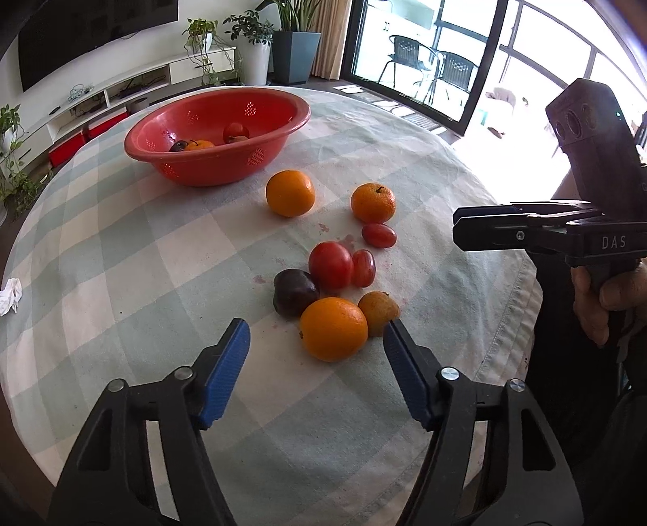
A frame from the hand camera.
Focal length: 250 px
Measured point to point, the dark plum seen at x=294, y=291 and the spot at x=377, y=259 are 0.078 m apart.
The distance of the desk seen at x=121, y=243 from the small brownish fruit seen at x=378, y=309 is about 0.211 m.
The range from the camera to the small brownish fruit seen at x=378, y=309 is 0.142 m.
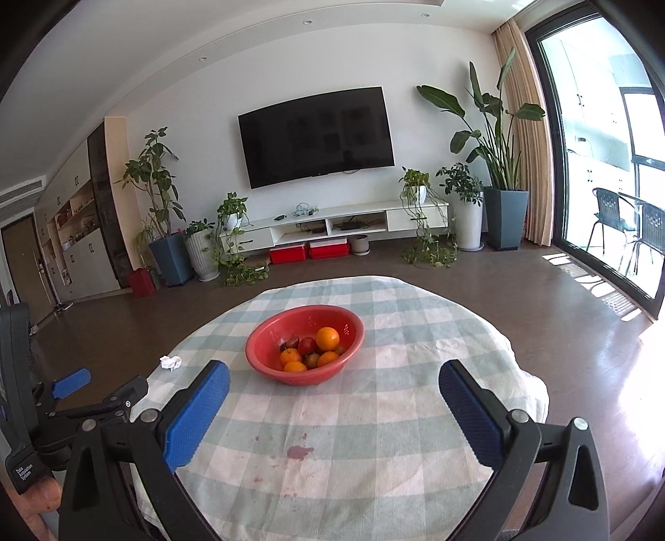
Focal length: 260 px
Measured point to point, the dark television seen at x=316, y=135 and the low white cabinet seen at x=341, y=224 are 0.873 m apart.
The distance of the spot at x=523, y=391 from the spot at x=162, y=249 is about 2.876 m.
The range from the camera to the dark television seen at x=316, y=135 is 1.983 m.
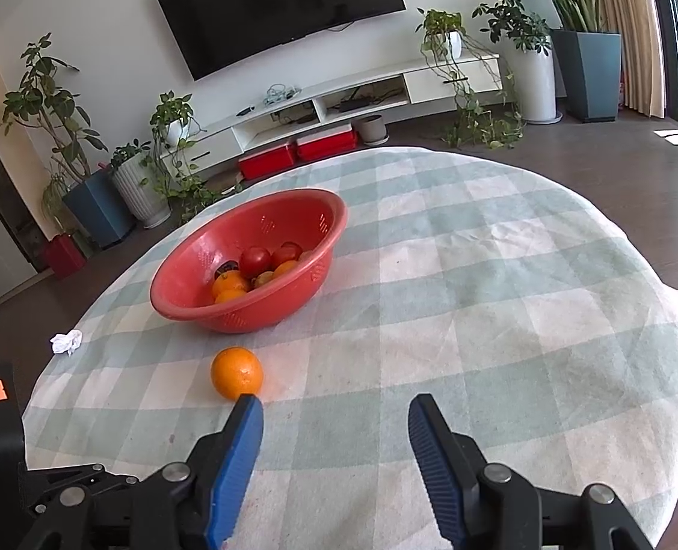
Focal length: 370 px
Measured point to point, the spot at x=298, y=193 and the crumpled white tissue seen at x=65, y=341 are 0.358 m apart.
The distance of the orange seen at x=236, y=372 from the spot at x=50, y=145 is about 3.285 m.
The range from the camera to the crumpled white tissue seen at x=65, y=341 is 0.383 m.
